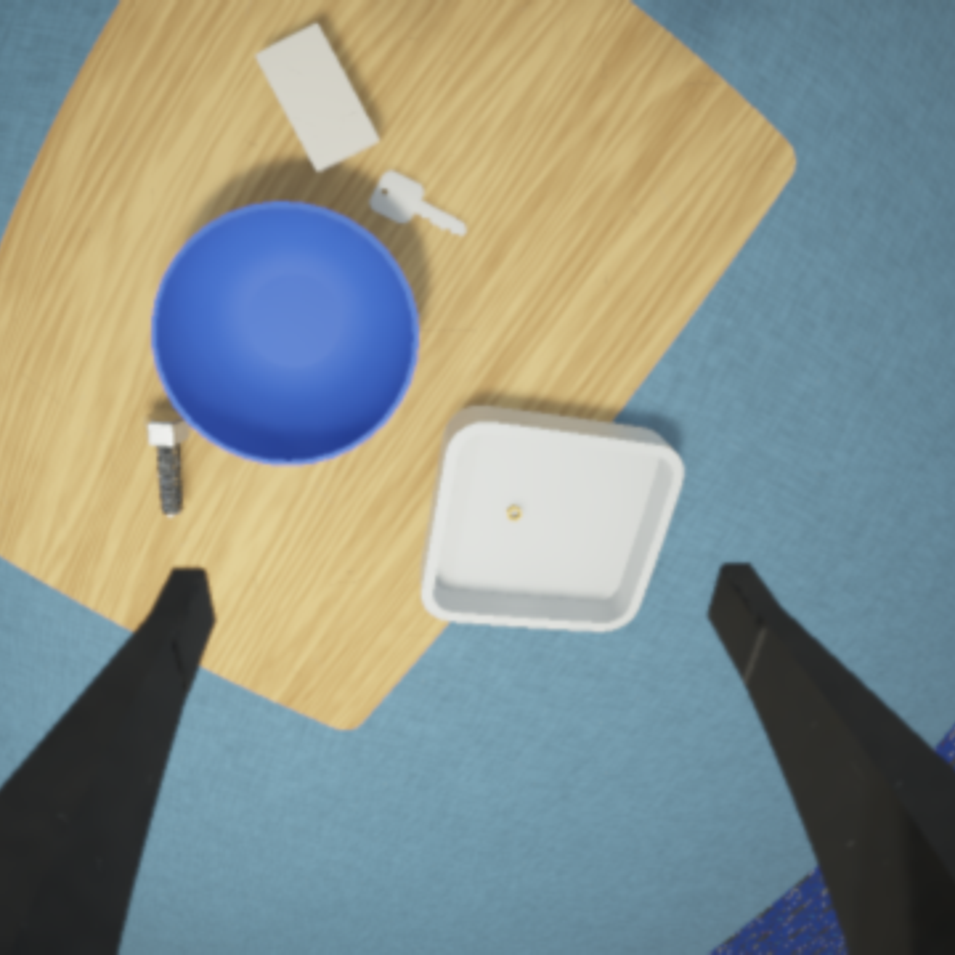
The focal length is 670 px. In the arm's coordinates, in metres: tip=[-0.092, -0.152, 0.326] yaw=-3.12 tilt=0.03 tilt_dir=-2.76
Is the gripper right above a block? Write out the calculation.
Block: pixel (317, 96)
Where the gripper would land: (416, 302)
Gap right in the picture ≈ -0.053 m
Gap up in the picture ≈ 0.116 m
Picture right, in the arm's axes = (cos(yaw), sin(yaw)) = (cos(-3.12), sin(-3.12)) = (-1.000, -0.022)
Picture up, in the arm's axes = (-sin(yaw), cos(yaw)) = (0.022, -1.000)
Move = gap right · picture right + gap up · picture up = -0.053 · (-1.000, -0.022) + 0.116 · (0.022, -1.000) = (0.056, -0.115) m
Target = tip + move = (-0.092, -0.152) + (0.056, -0.115) = (-0.036, -0.267) m
Distance to move = √(0.056² + (-0.115)²) = 0.128 m
Lined up (within 0.02 m)? 0.128 ≥ 0.02, so no
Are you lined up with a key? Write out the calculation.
Key: pixel (409, 202)
Where the gripper would land: (416, 302)
Gap right in the picture ≈ -0.004 m
Gap up in the picture ≈ 0.057 m
Picture right, in the arm's axes = (cos(yaw), sin(yaw)) = (cos(-3.12), sin(-3.12)) = (-1.000, -0.022)
Picture up, in the arm's axes = (-sin(yaw), cos(yaw)) = (0.022, -1.000)
Move = gap right · picture right + gap up · picture up = -0.004 · (-1.000, -0.022) + 0.057 · (0.022, -1.000) = (0.005, -0.057) m
Target = tip + move = (-0.092, -0.152) + (0.005, -0.057) = (-0.087, -0.209) m
Distance to move = √(0.005² + (-0.057)²) = 0.057 m
Lined up (within 0.02 m)? 0.057 ≥ 0.02, so no
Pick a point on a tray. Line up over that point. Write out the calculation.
Tray: pixel (561, 529)
Where the gripper would land: (416, 302)
Gap right in the picture ≈ 0.097 m
Gap up in the picture ≈ -0.149 m
Picture right, in the arm's axes = (cos(yaw), sin(yaw)) = (cos(-3.12), sin(-3.12)) = (-1.000, -0.022)
Picture up, in the arm's axes = (-sin(yaw), cos(yaw)) = (0.022, -1.000)
Move = gap right · picture right + gap up · picture up = 0.097 · (-1.000, -0.022) + (-0.149) · (0.022, -1.000) = (-0.100, 0.147) m
Target = tip + move = (-0.092, -0.152) + (-0.100, 0.147) = (-0.192, -0.005) m
Distance to move = √((-0.100)² + 0.147²) = 0.178 m
Lined up before moving (within 0.02 m)? 0.178 ≥ 0.02, so no
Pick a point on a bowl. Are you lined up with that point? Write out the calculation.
Bowl: pixel (285, 332)
Where the gripper would land: (416, 302)
Gap right in the picture ≈ -0.076 m
Gap up in the picture ≈ -0.016 m
Picture right, in the arm's axes = (cos(yaw), sin(yaw)) = (cos(-3.12), sin(-3.12)) = (-1.000, -0.022)
Picture up, in the arm's axes = (-sin(yaw), cos(yaw)) = (0.022, -1.000)
Move = gap right · picture right + gap up · picture up = -0.076 · (-1.000, -0.022) + (-0.016) · (0.022, -1.000) = (0.076, 0.018) m
Target = tip + move = (-0.092, -0.152) + (0.076, 0.018) = (-0.016, -0.134) m
Distance to move = √(0.076² + 0.018²) = 0.078 m
Lined up (within 0.02 m)? 0.078 ≥ 0.02, so no
